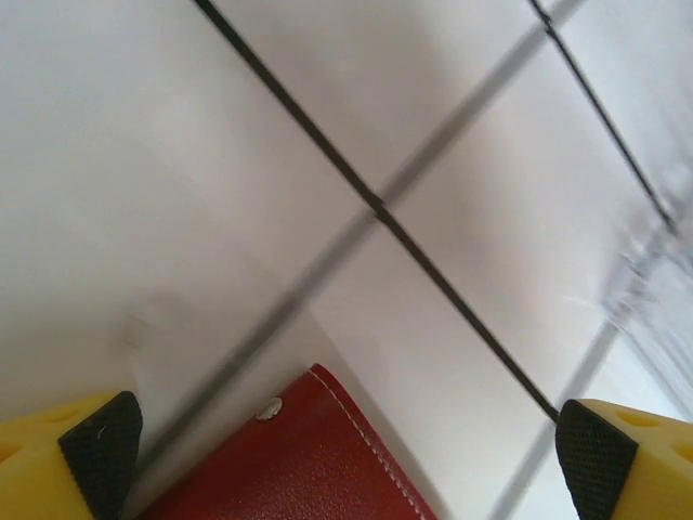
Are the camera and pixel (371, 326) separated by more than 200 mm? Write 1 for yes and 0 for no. 0
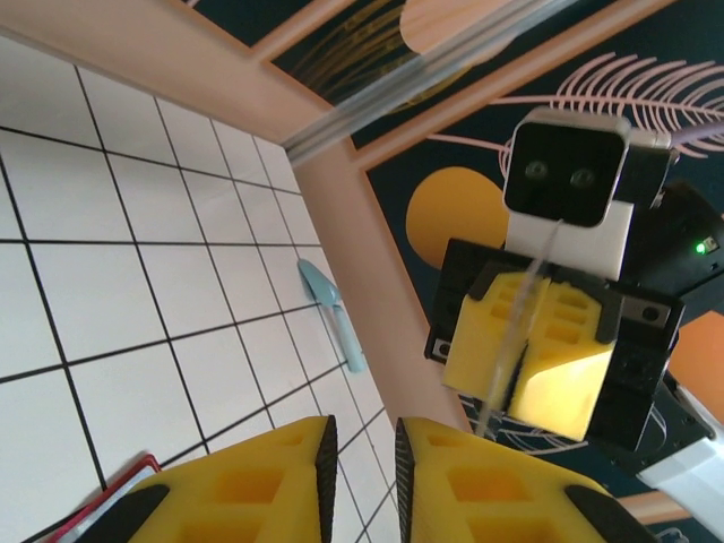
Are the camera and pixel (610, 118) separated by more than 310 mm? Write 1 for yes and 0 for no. 0
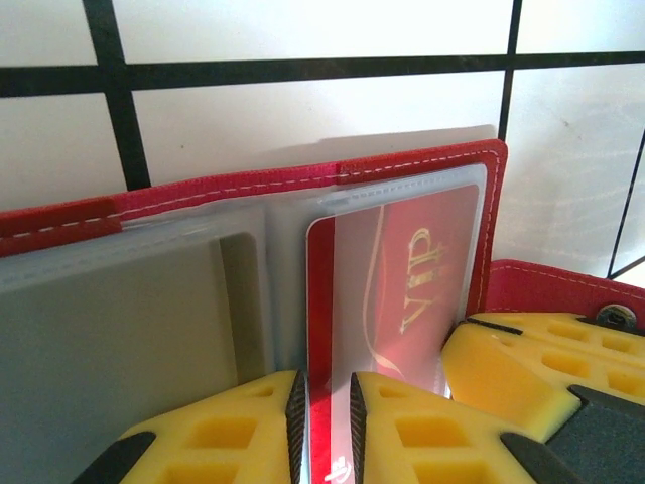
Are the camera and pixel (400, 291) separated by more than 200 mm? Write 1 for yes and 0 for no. 0
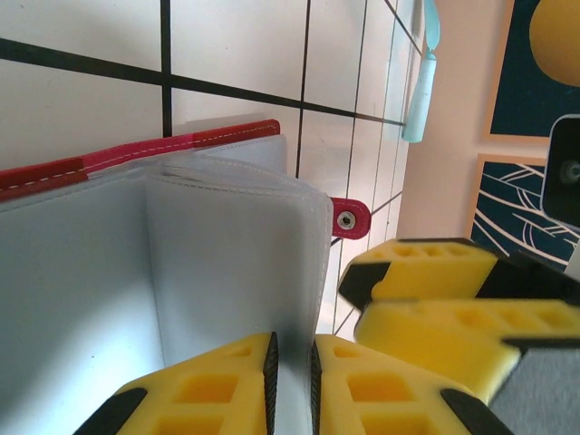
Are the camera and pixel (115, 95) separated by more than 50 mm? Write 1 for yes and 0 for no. 1
